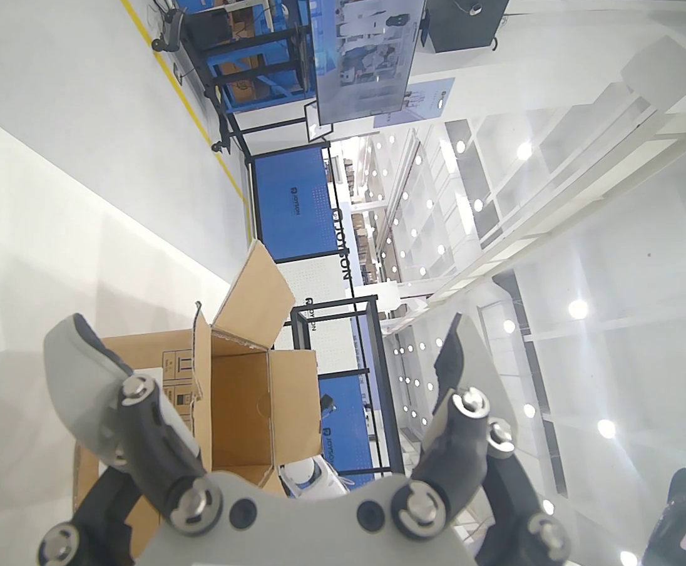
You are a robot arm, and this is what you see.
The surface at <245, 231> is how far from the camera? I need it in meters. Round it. roughly 3.38 m
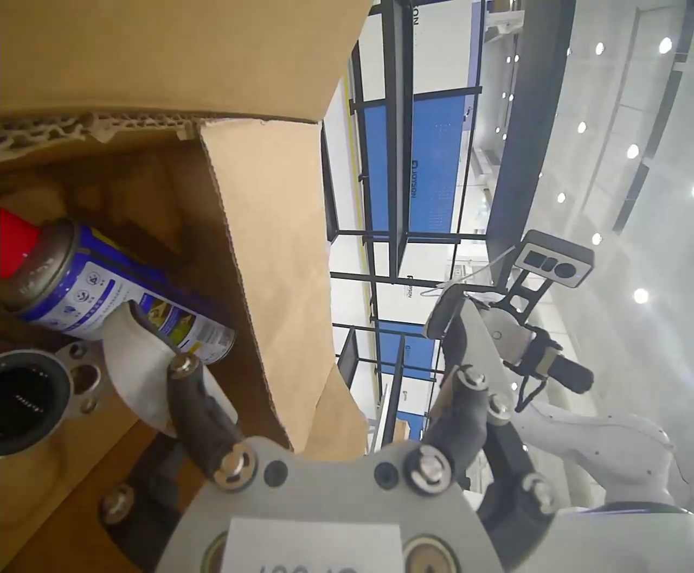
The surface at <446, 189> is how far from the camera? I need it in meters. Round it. roughly 2.65 m
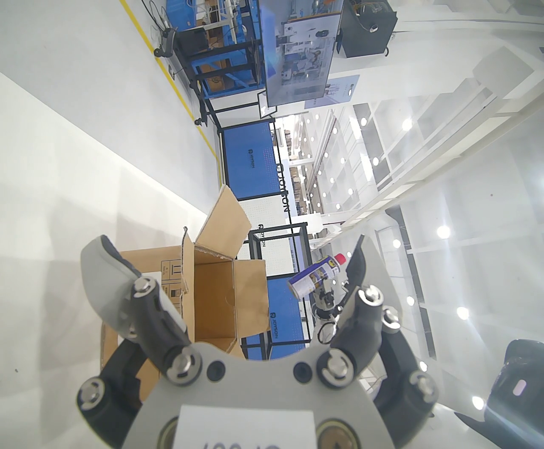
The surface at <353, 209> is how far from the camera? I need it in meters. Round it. roughly 5.92 m
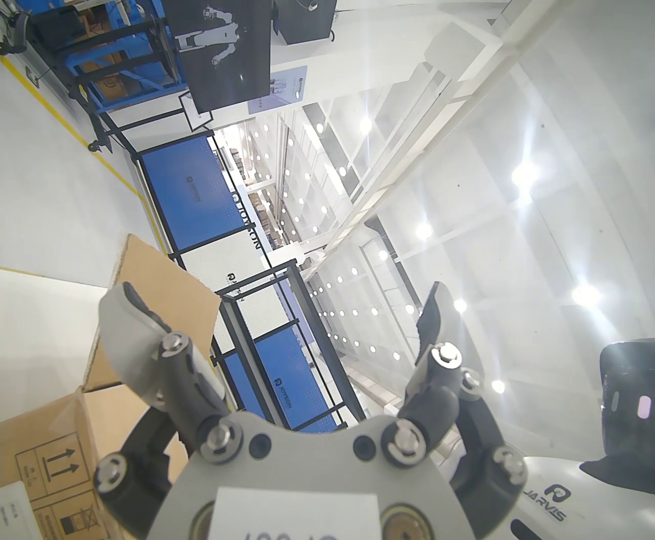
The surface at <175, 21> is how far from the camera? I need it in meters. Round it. roughly 1.68 m
